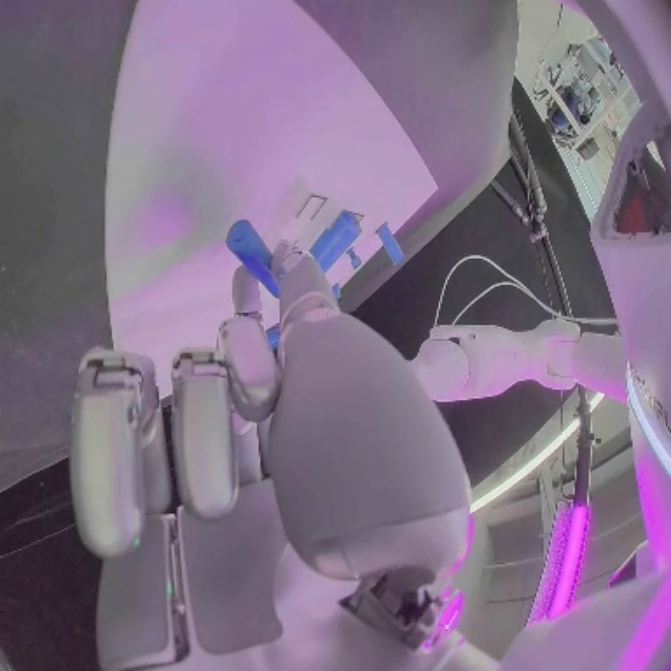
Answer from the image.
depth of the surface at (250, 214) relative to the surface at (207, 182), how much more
About 1.6 in

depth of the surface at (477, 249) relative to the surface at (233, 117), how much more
About 23.5 in

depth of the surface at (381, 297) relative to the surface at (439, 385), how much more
About 20.7 in

